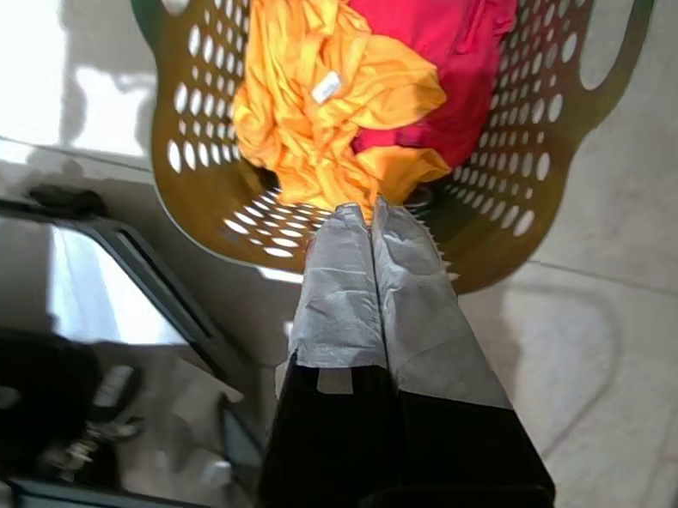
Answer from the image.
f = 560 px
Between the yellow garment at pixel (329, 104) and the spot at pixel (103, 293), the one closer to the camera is the spot at pixel (103, 293).
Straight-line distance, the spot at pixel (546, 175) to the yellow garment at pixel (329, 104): 0.198 m.
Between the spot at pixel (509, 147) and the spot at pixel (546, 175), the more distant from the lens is the spot at pixel (509, 147).
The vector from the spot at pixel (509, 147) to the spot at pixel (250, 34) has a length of 0.237 m.
